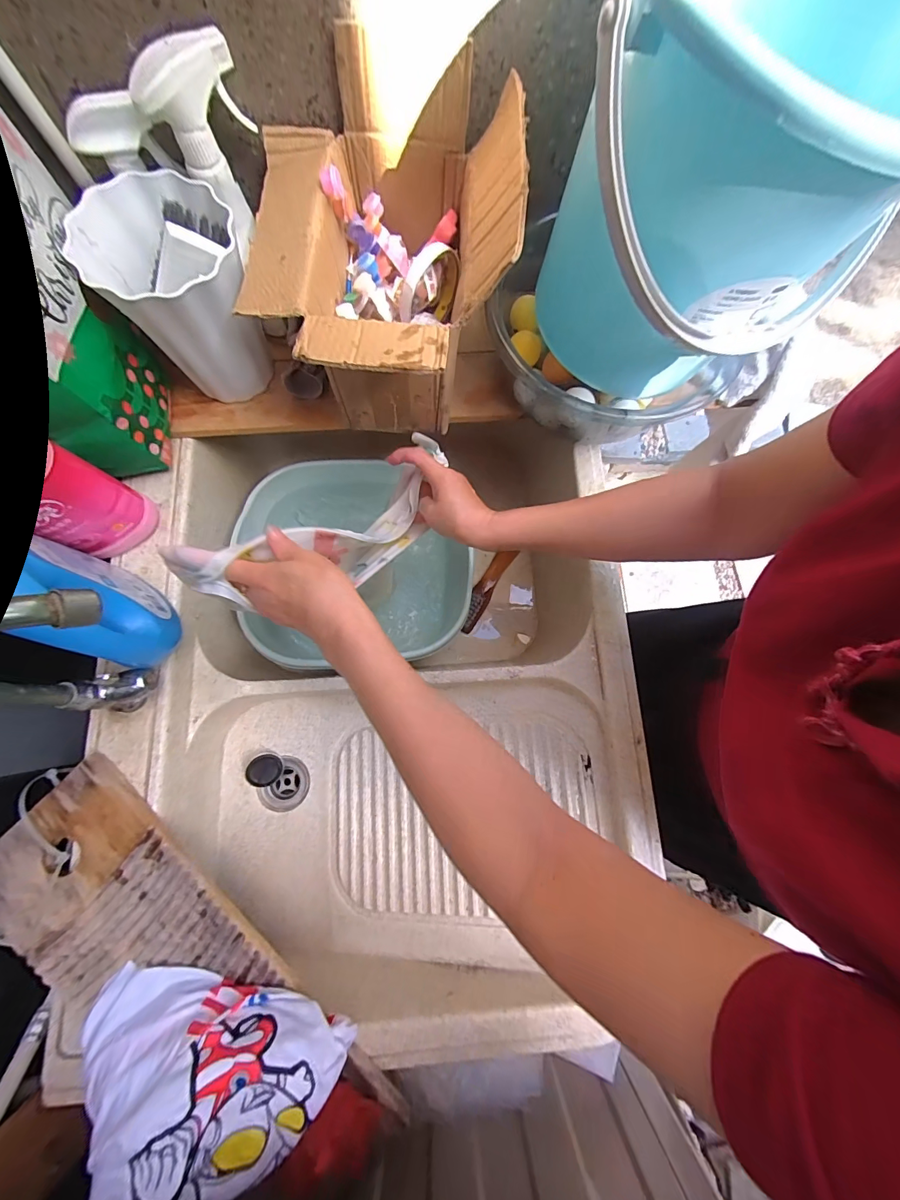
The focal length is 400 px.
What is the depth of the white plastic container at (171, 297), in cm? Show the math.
Opposite edges: (81, 197), (272, 372)
Physical size ≈ 27.6 cm
Apparent size = √((272 − 81)² + (372 − 197)²) = 259 px
Depth = focal length × physical size / apparent size = 400 × 27.6 / 259 = 42.6 cm
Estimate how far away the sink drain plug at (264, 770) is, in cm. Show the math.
Opposite edges: (244, 770), (283, 770)
Physical size ≈ 5.0 cm
Apparent size = 283 − 244 = 39 px
Depth = focal length × physical size / apparent size = 400 × 5.0 / 39 = 51.3 cm
